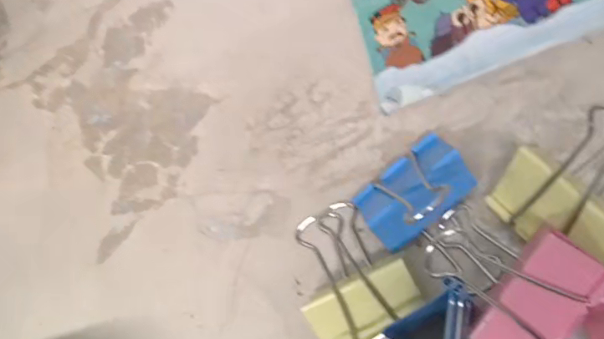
Input: Next: overall length of the blue binder clip seen at (426, 180).
Output: about 5.1 cm
Input: How far are the blue binder clip seen at (426, 180) and the yellow binder clip seen at (537, 198) from each other?
Output: about 4.6 cm
